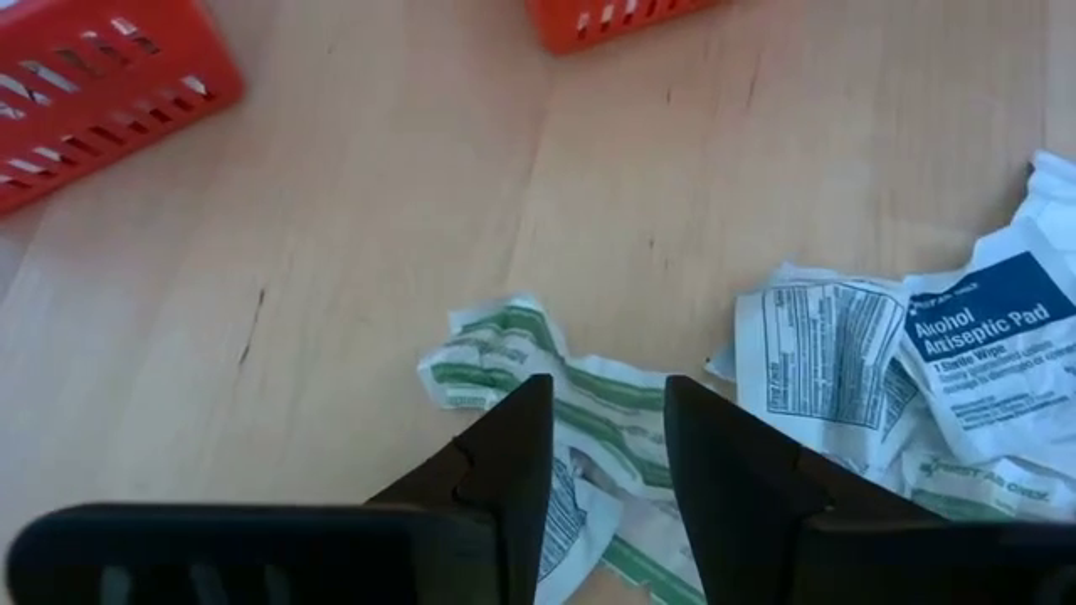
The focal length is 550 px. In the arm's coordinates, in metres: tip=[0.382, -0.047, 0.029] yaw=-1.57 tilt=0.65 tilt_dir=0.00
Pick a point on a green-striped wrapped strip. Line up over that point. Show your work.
Green-striped wrapped strip: pixel (592, 412)
Where the gripper would land: (582, 417)
Gap right in the picture ≈ 0.002 m
Gap up in the picture ≈ 0.001 m
Picture right, in the arm's axes = (cos(yaw), sin(yaw)) = (cos(-1.57), sin(-1.57)) = (0.001, -1.000)
Picture up, in the arm's axes = (-sin(yaw), cos(yaw)) = (1.000, 0.001)
Move = gap right × picture right + gap up × picture up = 0.002 × (0.001, -1.000) + 0.001 × (1.000, 0.001) = (0.001, -0.002) m
Target = tip + move = (0.382, -0.047) + (0.001, -0.002) = (0.383, -0.049) m
Distance to move = √(0.001² + (-0.002)²) = 0.002 m
Already lined up (within 0.02 m)? 0.002 < 0.02, so yes
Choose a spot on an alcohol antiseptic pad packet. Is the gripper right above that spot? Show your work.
Alcohol antiseptic pad packet: pixel (996, 343)
Where the gripper would land: (582, 417)
Gap right in the picture ≈ 0.103 m
Gap up in the picture ≈ 0.017 m
Picture right, in the arm's axes = (cos(yaw), sin(yaw)) = (cos(-1.57), sin(-1.57)) = (0.001, -1.000)
Picture up, in the arm's axes = (-sin(yaw), cos(yaw)) = (1.000, 0.001)
Move = gap right × picture right + gap up × picture up = 0.103 × (0.001, -1.000) + 0.017 × (1.000, 0.001) = (0.017, -0.103) m
Target = tip + move = (0.382, -0.047) + (0.017, -0.103) = (0.399, -0.150) m
Distance to move = √(0.017² + (-0.103)²) = 0.104 m
Lined up (within 0.02 m)? 0.104 ≥ 0.02, so no
